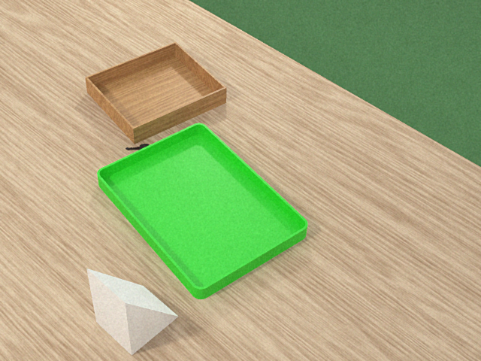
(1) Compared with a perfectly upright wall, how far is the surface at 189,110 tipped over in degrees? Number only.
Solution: 0
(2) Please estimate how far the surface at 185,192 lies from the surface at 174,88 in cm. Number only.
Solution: 27
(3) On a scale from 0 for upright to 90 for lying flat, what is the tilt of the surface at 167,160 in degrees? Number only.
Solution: 90
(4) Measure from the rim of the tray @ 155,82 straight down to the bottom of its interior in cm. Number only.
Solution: 3
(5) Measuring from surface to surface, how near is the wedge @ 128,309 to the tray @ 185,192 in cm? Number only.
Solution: 4
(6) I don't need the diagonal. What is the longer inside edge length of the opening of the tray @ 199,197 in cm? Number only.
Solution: 29
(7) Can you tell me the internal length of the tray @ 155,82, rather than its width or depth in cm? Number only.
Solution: 19
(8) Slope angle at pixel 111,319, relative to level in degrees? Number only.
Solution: 90
